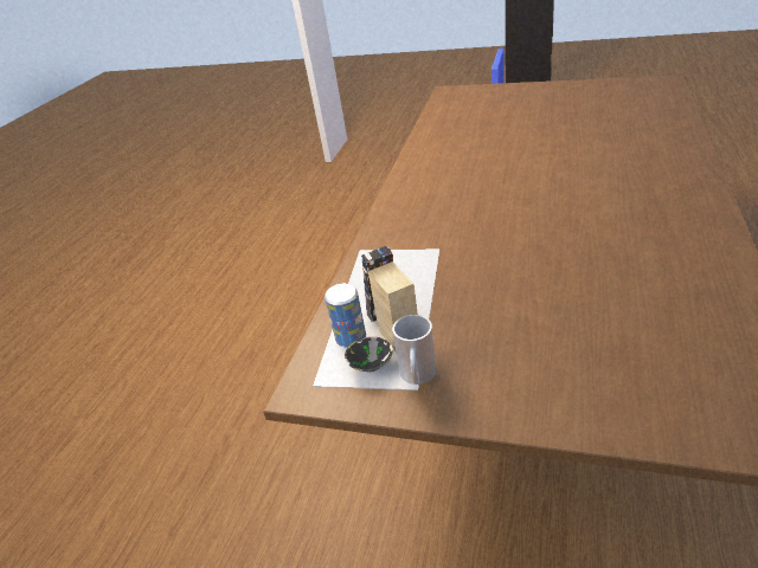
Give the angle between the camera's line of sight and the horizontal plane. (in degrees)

37

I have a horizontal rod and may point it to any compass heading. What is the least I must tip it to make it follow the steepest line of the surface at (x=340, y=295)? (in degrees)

1

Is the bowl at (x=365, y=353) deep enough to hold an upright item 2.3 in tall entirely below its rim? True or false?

false

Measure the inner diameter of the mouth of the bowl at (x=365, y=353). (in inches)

3.4

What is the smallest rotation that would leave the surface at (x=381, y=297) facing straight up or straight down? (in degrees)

89

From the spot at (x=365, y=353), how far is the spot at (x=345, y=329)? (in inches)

2.4

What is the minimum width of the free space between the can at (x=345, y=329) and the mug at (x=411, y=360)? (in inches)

4.2

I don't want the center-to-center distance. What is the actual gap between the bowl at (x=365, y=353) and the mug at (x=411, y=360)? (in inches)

0.5

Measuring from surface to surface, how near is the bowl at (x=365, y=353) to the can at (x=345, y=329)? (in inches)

0.5

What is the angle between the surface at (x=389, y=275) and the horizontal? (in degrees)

0

